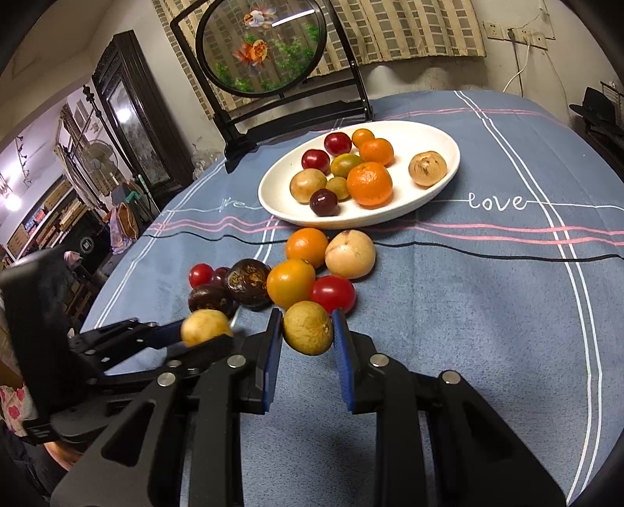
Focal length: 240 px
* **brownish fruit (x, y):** (307,327)
